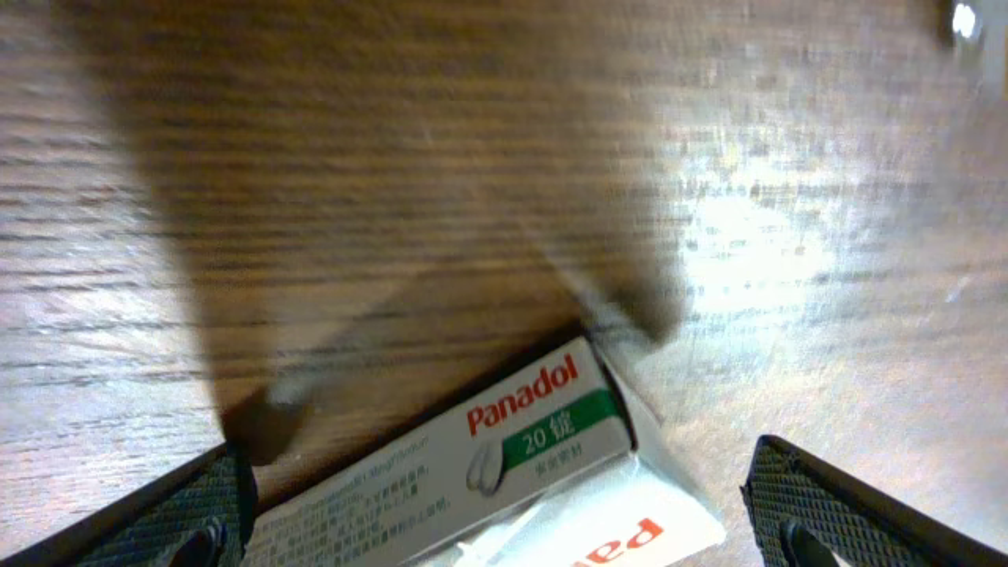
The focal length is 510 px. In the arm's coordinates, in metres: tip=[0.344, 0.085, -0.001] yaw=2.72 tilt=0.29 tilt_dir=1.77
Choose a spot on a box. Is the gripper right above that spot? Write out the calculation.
Box: at (526, 481)
Spot straight below the gripper: (490, 412)
Gap right in the image ≈ 0.002 m
Gap up in the image ≈ 0.015 m (measured parallel to the ground, though from here the point appears below the landing spot)
Image right, in the arm's axes = (cos(yaw), sin(yaw)) = (cos(2.72), sin(2.72)) = (-0.912, 0.409)
Image up, in the arm's axes = (-sin(yaw), cos(yaw)) = (-0.409, -0.912)
Move = gap right × image right + gap up × image up = 0.002 × (-0.912, 0.409) + 0.015 × (-0.409, -0.912) = (-0.008, -0.013) m
Goal = tip + move = (0.344, 0.085) + (-0.008, -0.013) = (0.336, 0.072) m
Length of the move = √((-0.008)² + (-0.013)²) = 0.015 m
Lined up (within 0.02 m)? 0.015 < 0.02, so yes
